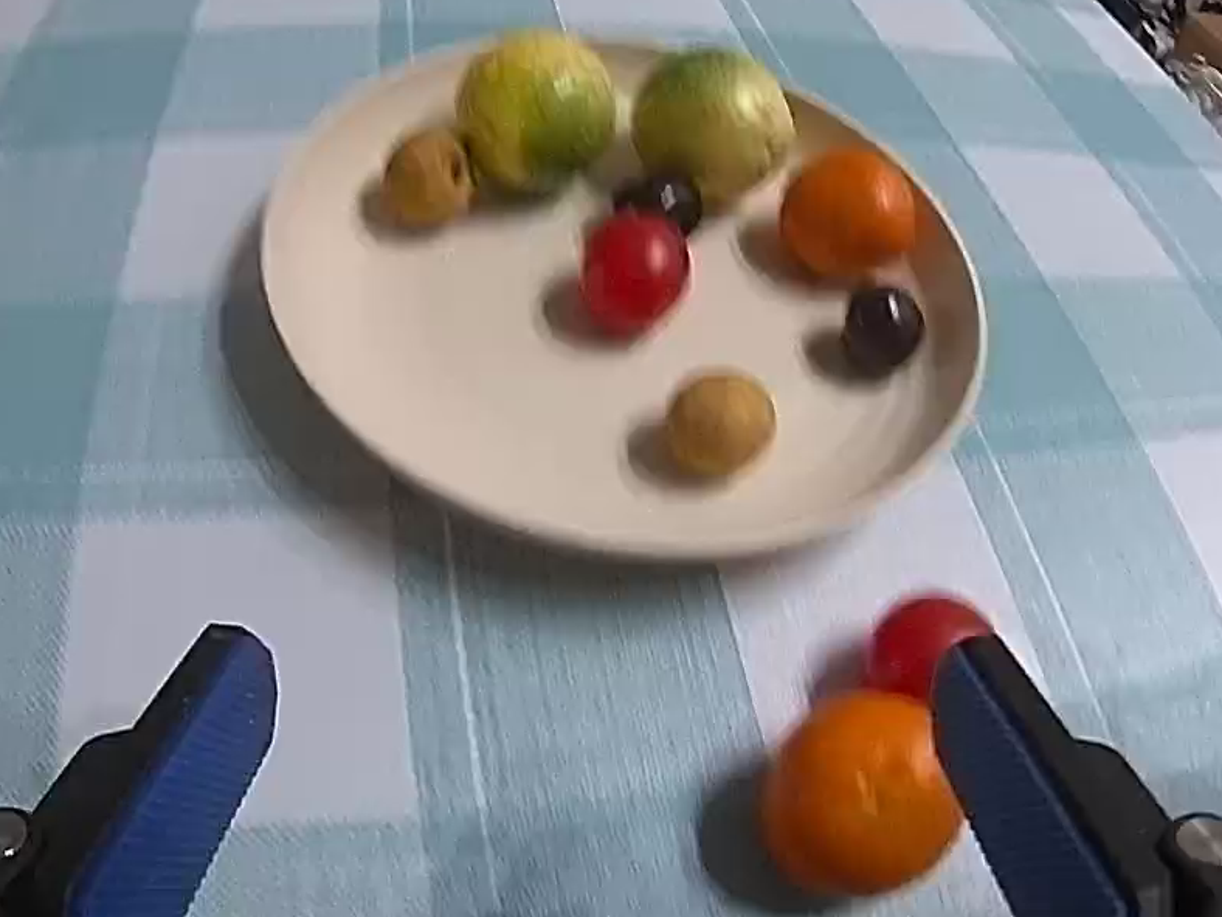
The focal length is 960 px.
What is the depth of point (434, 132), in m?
0.262
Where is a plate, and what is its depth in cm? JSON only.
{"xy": [452, 349], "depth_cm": 24.7}
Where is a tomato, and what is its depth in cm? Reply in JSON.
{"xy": [631, 278], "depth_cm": 24.0}
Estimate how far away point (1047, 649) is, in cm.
21.6
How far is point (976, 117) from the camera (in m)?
0.376
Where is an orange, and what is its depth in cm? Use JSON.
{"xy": [856, 804], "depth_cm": 15.5}
